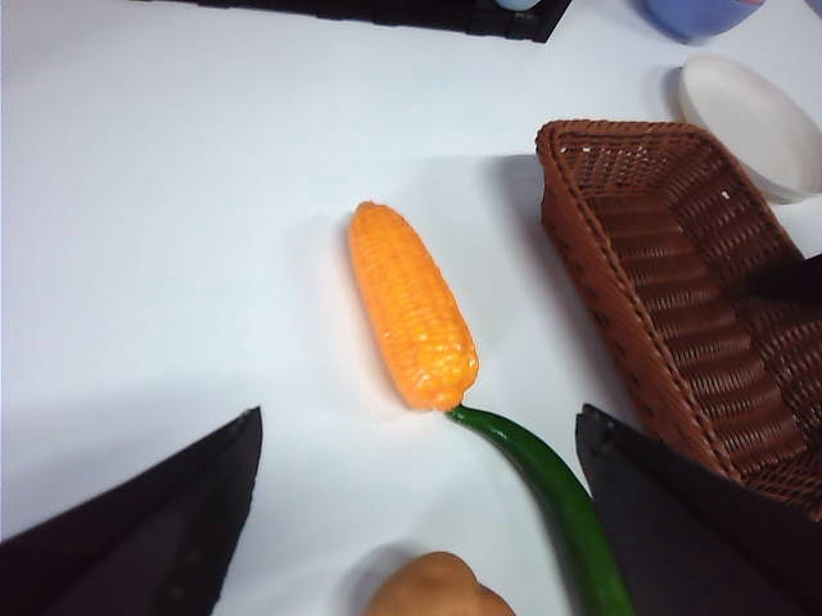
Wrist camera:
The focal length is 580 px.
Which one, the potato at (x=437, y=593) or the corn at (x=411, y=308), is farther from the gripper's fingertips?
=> the corn
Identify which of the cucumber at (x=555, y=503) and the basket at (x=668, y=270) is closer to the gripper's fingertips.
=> the cucumber
